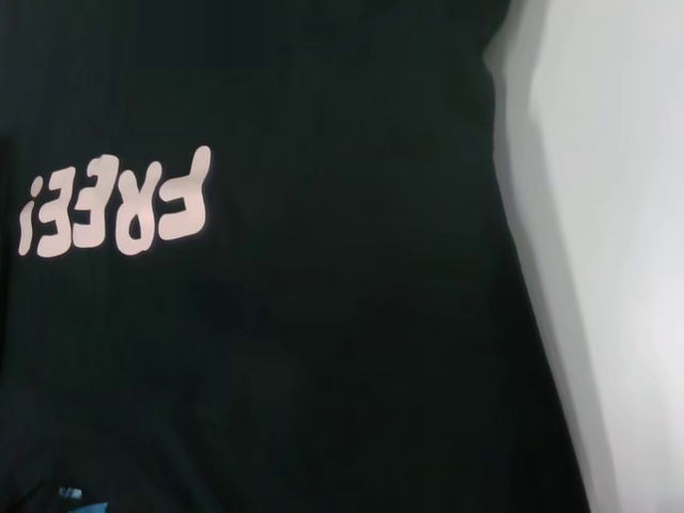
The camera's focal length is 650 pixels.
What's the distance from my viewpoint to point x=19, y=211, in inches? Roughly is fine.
16
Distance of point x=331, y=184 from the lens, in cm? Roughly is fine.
27
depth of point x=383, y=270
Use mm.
249
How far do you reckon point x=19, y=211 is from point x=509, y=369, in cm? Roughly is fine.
34
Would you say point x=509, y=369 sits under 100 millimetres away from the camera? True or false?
false
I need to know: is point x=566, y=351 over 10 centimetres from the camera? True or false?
true
